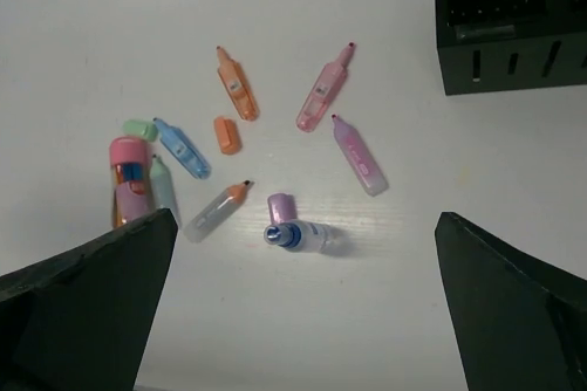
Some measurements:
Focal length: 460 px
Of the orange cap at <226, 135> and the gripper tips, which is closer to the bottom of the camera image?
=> the gripper tips
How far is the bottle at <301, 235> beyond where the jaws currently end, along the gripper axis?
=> 14.3 centimeters
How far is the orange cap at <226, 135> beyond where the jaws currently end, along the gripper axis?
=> 30.3 centimeters
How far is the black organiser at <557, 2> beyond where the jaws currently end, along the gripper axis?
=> 24.3 centimeters
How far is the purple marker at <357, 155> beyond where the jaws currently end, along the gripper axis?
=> 25.2 centimeters
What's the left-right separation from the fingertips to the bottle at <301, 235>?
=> 1.3 centimeters to the left
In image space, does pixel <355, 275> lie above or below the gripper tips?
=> below
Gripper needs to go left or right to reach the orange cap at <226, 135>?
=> left
